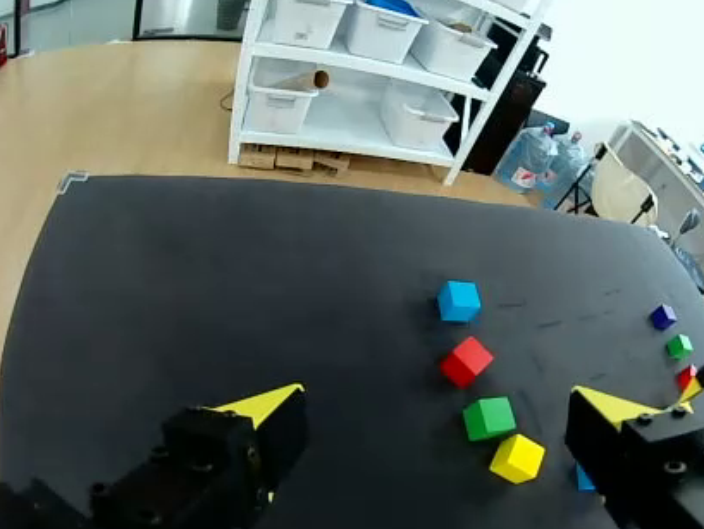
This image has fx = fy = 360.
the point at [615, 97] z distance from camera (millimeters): 1861
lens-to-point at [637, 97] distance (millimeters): 1827
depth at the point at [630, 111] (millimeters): 1925
